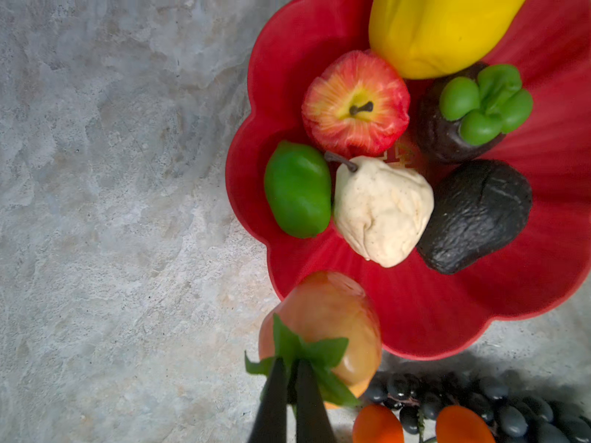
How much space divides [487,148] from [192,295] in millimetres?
262

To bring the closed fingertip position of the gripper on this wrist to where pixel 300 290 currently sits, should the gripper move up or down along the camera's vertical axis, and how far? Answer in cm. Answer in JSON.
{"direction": "up", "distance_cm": 2.4}

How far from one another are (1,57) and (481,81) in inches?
15.95

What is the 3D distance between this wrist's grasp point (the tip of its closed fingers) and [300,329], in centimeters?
1.5

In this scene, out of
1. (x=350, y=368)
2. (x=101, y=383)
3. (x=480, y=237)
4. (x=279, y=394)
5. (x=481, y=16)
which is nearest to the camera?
(x=279, y=394)

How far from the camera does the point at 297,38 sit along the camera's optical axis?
0.568 feet

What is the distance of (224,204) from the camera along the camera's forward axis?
0.228 m

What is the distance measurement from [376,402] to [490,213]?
0.167 metres

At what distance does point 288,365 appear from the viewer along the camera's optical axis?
0.297 ft

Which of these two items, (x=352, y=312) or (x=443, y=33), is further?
(x=443, y=33)

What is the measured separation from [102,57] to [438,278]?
0.344 m

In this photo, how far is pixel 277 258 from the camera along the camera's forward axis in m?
0.180

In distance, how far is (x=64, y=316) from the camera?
0.247 m

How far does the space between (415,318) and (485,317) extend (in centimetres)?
4.4

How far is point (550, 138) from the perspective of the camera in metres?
0.182

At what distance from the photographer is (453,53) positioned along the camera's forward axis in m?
0.143

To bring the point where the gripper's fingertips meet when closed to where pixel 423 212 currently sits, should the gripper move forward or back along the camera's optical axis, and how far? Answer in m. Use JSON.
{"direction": "forward", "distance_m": 0.064}

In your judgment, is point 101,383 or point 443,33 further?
point 101,383

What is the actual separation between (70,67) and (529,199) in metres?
0.384

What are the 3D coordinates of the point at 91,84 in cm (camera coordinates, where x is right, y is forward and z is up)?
(-19.1, 22.9, 12.0)

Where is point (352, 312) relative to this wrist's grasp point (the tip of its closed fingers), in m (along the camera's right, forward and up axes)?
(0.027, 0.008, 0.019)

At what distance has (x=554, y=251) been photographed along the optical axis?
0.569 ft

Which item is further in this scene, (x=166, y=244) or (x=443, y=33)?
(x=166, y=244)

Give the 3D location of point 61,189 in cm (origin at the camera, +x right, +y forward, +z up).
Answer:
(-23.2, 23.8, 2.9)

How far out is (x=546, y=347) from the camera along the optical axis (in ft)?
0.717

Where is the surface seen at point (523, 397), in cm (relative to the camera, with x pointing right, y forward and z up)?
(19.0, 20.9, -13.7)

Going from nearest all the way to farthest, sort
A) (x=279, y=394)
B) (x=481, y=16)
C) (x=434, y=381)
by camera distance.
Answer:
(x=279, y=394) → (x=481, y=16) → (x=434, y=381)
